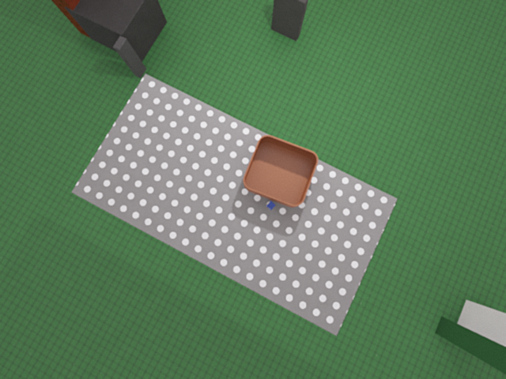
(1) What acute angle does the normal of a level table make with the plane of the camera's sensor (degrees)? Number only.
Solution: 82
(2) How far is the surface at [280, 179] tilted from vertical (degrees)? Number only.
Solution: 90
